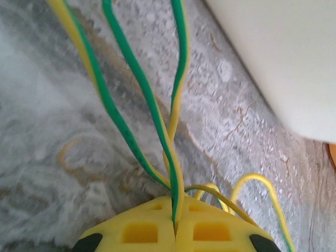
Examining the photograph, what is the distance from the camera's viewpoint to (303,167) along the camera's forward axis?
17.8 centimetres

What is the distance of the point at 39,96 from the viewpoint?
2.48 inches

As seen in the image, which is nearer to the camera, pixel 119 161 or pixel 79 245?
pixel 79 245

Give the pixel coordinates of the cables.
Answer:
(149, 94)

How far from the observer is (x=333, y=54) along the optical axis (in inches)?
2.88

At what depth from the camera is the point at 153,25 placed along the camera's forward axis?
0.083 m

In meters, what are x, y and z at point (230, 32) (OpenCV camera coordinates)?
(0.026, -0.039, 0.095)

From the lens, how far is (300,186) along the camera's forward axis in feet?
0.583

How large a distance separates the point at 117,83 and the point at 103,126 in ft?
0.049

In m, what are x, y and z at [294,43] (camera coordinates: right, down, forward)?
(0.044, -0.029, 0.079)

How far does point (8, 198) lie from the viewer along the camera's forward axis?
6.1 cm

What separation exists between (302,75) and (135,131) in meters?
0.069

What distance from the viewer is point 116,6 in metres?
0.074

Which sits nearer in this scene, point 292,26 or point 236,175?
point 292,26

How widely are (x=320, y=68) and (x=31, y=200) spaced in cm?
10.3

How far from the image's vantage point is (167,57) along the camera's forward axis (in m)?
0.088

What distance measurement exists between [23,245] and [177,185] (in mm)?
47

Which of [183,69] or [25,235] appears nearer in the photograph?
[25,235]
